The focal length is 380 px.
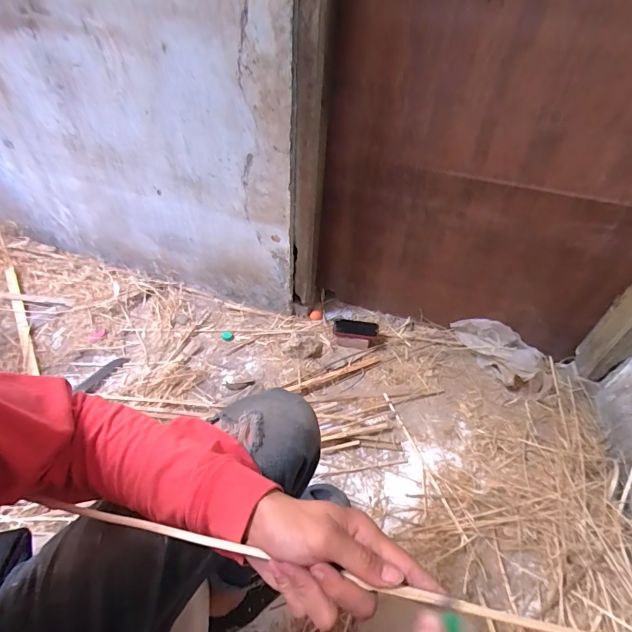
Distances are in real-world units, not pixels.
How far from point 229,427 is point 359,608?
0.21 m

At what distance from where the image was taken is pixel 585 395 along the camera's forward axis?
1072 millimetres

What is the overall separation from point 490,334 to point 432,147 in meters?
0.56

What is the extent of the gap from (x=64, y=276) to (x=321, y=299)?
0.90 meters

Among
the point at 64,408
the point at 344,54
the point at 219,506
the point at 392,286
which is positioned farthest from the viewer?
the point at 392,286

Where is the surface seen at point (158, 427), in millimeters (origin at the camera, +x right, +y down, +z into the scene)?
(-162, 115, 394)

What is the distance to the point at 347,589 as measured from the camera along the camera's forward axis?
0.28 metres

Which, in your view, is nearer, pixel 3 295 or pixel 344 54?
pixel 344 54

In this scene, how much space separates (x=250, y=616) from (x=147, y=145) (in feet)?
3.52

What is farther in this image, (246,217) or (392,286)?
(392,286)

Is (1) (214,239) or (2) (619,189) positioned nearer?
(2) (619,189)

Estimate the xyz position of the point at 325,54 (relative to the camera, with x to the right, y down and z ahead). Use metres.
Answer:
(0.019, -0.525, 0.769)

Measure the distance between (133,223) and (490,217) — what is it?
3.418ft

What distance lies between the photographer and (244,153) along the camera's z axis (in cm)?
94.9

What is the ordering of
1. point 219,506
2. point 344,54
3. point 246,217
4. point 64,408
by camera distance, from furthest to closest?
point 246,217
point 344,54
point 64,408
point 219,506

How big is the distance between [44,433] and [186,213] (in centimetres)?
89.5

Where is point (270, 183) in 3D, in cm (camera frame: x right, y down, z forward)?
(-11.2, -32.7, 94.2)

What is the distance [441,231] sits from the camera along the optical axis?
3.311ft

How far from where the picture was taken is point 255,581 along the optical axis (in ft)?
1.83

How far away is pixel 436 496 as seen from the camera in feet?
2.83

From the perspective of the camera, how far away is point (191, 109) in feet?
2.96

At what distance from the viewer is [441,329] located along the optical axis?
3.965 ft

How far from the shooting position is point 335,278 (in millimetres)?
1238
